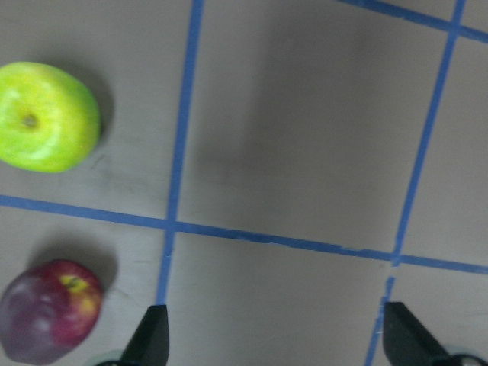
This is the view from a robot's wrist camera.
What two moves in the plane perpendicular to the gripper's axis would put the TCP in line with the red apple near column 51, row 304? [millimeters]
163 mm left, then 48 mm down
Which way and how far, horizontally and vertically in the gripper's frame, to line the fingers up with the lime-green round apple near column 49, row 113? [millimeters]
150 mm left, then 96 mm up
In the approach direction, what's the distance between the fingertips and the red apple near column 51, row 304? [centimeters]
~10.6 cm
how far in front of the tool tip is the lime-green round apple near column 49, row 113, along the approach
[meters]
~0.097 m
